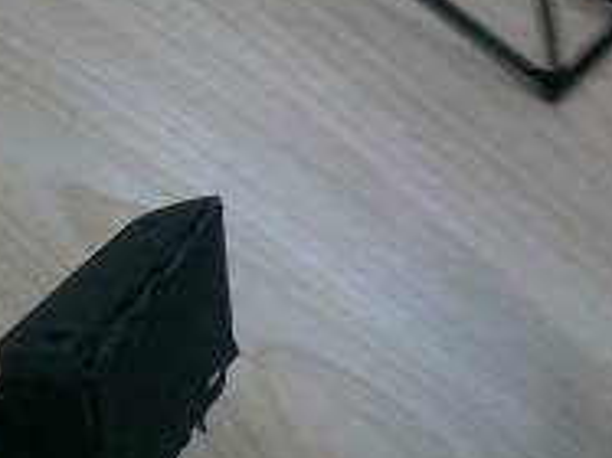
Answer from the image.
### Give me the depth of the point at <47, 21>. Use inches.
Estimated at 7.4 inches.

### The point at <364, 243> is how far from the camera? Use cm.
Close to 15.9 centimeters.

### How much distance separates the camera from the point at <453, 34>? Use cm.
Around 17.7 centimeters.

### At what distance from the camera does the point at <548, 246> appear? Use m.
I'd say 0.154 meters.

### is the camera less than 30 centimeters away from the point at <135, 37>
yes

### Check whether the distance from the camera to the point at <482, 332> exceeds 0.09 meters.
yes

